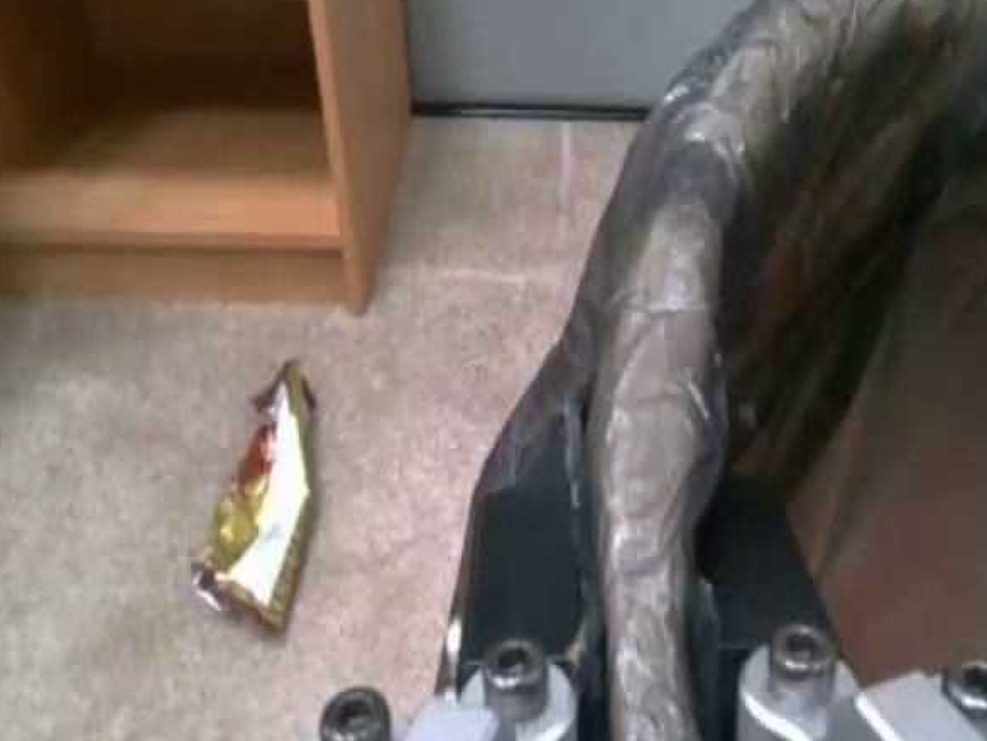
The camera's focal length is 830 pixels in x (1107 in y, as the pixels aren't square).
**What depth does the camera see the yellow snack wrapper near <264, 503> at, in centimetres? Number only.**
64.6

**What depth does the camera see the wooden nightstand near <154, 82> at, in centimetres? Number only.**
98.2

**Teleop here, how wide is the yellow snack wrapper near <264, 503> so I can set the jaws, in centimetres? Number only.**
7.0

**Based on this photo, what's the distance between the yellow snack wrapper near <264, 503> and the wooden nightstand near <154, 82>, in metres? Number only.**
0.547

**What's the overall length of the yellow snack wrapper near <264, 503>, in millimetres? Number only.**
188

